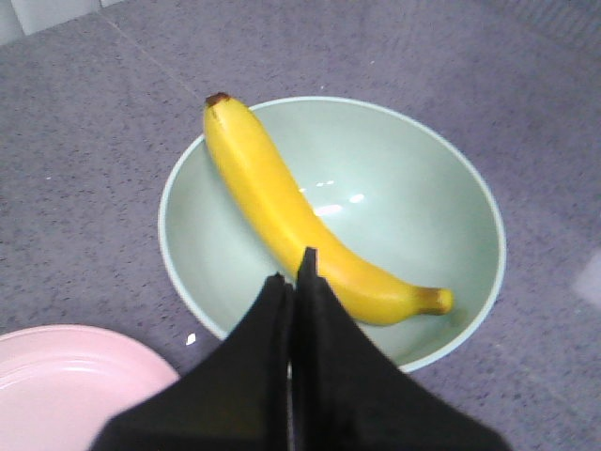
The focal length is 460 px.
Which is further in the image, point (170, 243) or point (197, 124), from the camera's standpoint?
point (197, 124)

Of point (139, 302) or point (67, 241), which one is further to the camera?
point (67, 241)

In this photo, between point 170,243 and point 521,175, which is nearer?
point 170,243

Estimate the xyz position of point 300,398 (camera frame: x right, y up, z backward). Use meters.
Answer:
(0.000, -0.041, -0.097)

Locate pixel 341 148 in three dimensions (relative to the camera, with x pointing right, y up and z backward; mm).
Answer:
(30, 42, -345)

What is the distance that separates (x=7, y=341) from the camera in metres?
0.279

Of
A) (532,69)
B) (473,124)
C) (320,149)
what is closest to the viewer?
(320,149)

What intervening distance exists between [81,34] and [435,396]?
0.557 meters

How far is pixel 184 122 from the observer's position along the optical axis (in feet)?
1.437

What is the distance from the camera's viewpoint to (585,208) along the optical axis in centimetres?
40.5

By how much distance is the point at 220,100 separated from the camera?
27.3 centimetres

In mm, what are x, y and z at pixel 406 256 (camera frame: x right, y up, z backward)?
(74, -36, -325)

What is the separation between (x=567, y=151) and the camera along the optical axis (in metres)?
0.446

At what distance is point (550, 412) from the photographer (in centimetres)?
30.0

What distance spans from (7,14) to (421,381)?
1.732 ft

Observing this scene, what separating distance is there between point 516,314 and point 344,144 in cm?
17.7

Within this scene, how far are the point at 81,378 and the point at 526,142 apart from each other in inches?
16.72

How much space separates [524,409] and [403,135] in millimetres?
195

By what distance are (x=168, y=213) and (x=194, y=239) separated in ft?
0.114

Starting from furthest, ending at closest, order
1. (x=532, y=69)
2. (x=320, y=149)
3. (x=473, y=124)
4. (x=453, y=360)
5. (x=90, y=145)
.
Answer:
(x=532, y=69), (x=473, y=124), (x=90, y=145), (x=320, y=149), (x=453, y=360)

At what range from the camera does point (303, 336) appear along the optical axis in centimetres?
10.2

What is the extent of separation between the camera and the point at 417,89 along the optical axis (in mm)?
489

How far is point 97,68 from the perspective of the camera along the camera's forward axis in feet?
1.568
